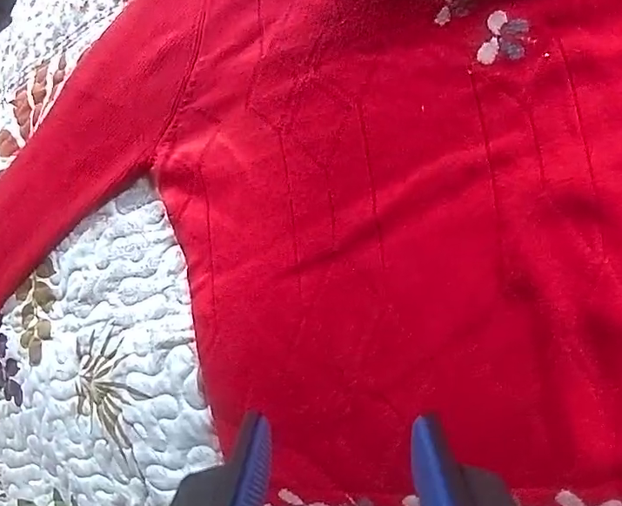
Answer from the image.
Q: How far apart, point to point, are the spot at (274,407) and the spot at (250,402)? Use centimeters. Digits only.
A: 1.5
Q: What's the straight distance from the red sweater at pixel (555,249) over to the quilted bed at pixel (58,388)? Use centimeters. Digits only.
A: 36.4
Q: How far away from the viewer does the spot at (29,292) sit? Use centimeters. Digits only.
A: 40.3
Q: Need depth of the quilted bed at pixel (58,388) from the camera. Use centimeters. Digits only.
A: 37.9
